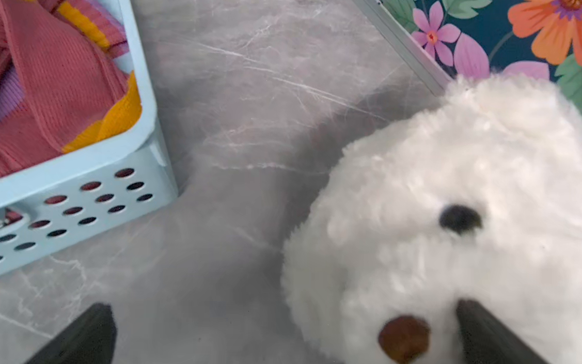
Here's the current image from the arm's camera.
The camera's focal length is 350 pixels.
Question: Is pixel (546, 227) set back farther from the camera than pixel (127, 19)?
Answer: No.

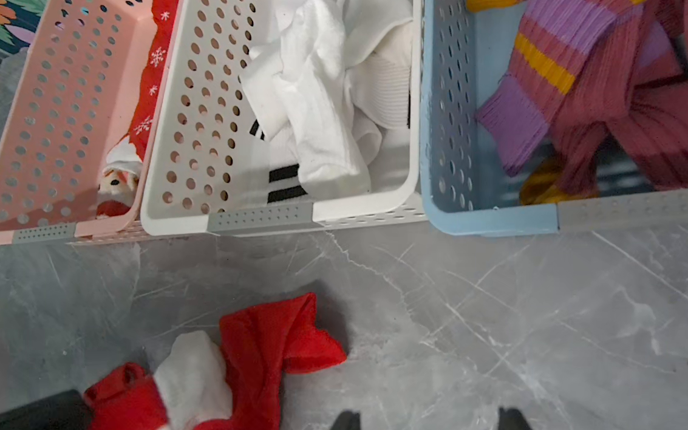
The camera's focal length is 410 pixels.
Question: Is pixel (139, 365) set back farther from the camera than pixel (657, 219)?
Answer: Yes.

